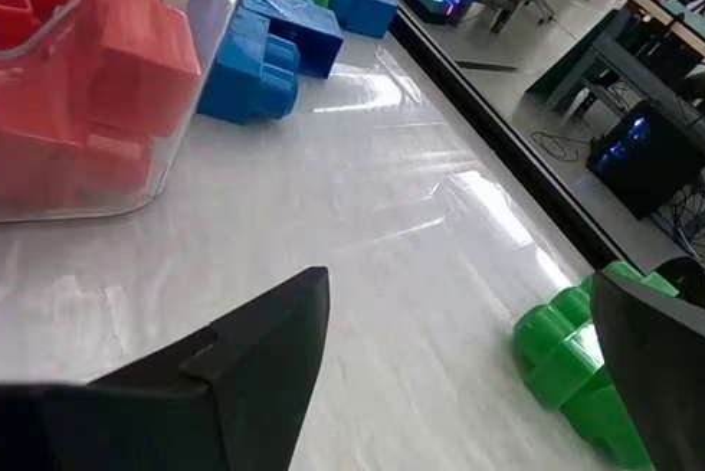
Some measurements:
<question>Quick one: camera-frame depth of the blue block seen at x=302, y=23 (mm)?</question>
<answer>285</answer>
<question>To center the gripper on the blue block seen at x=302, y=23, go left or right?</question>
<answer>left</answer>
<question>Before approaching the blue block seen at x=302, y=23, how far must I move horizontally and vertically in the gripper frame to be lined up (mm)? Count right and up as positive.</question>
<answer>-83, 63</answer>
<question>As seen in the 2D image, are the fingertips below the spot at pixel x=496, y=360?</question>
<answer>no</answer>
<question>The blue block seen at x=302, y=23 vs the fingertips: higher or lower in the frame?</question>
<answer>higher</answer>
